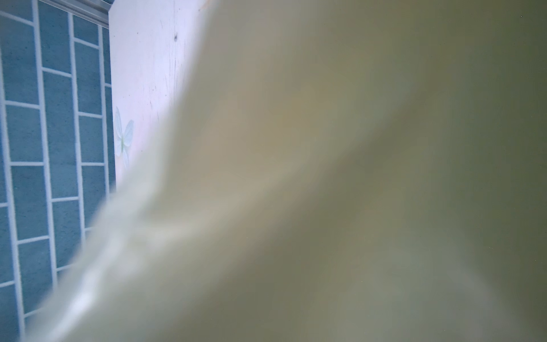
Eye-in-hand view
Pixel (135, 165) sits 29.8 cm from the camera.
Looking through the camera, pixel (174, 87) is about 20.7 cm away.
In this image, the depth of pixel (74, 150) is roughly 37.2 cm.
